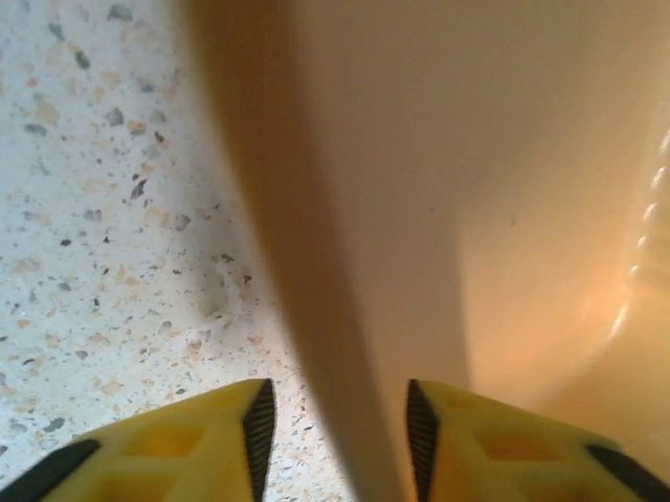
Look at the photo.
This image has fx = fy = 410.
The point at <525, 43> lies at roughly 0.105 meters from the camera.
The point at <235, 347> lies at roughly 0.106 meters from the camera.
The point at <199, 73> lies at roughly 0.075 meters from the camera.
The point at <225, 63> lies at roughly 0.076 meters from the camera.
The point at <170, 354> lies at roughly 0.098 meters from the camera.
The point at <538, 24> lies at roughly 0.105 meters from the camera.
